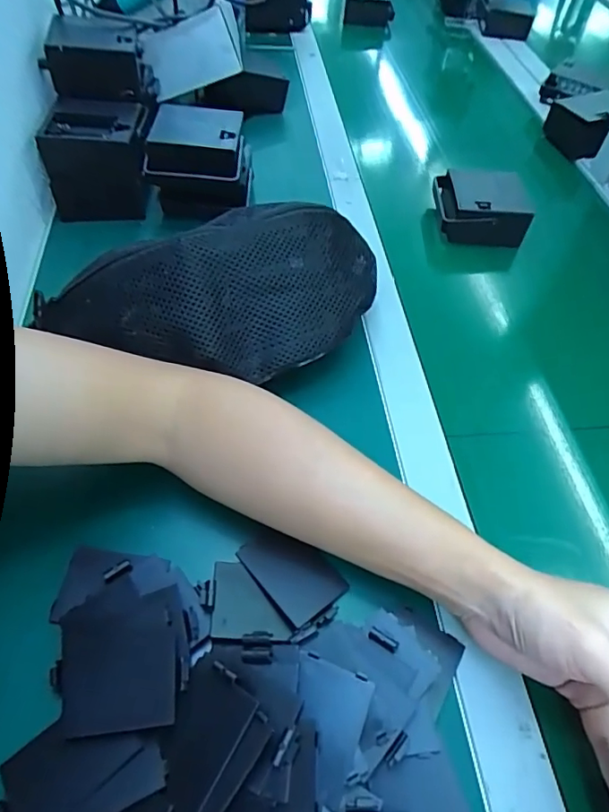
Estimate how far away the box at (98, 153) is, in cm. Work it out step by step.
Endpoints: (91, 100), (91, 221)
Real size ≈ 12.2 cm
Size in the image = 221 − 100 = 121 px
Focal length ≈ 530 px
Depth = focal length × real size ÷ size in the image = 530 × 12.2 ÷ 121 = 53.4 cm
